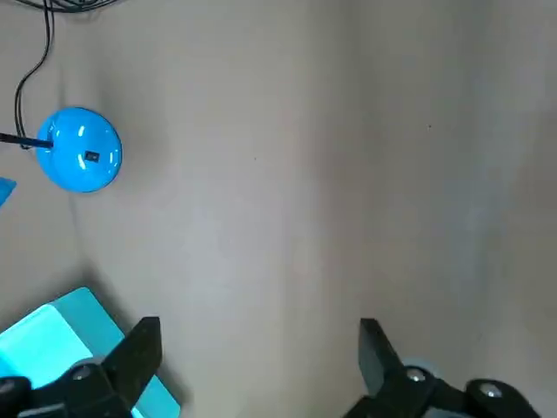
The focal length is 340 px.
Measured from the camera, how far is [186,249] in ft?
1.98

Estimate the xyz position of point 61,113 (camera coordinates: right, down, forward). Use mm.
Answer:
(-362, -166, 554)

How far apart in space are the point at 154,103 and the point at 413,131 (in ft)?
1.44

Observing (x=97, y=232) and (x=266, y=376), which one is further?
(x=266, y=376)

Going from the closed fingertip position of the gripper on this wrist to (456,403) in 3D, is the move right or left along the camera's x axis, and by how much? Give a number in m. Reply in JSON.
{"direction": "right", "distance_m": 0.057}

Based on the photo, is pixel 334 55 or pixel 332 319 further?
pixel 332 319

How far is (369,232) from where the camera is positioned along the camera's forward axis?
0.60 m

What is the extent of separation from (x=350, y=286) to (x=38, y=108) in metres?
0.62

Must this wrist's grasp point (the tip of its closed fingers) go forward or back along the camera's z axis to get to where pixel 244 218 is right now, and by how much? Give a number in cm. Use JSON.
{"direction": "forward", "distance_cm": 43.9}

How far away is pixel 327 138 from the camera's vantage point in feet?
1.88

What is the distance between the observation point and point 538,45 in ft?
1.80

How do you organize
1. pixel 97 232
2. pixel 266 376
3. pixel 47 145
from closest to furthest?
pixel 47 145
pixel 97 232
pixel 266 376

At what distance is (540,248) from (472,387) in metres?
0.66

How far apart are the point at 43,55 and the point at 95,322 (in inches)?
17.94

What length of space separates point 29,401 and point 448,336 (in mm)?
687

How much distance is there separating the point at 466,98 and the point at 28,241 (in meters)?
0.80

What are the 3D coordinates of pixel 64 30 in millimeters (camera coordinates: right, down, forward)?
(-351, -298, 546)

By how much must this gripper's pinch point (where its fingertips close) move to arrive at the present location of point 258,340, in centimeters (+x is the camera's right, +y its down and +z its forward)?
(-3.3, 18.8, 47.7)

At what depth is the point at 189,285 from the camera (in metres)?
0.61

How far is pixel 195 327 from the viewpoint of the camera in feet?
2.06

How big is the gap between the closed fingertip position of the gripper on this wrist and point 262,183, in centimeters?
44.2

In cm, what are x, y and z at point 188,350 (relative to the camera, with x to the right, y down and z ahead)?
(-17.3, 25.9, 63.7)

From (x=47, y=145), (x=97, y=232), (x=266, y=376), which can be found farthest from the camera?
(x=266, y=376)

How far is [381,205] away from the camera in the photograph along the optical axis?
0.59 m

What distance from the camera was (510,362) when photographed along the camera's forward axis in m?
0.64

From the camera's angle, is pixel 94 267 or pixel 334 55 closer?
pixel 334 55

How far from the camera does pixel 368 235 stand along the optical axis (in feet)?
1.97
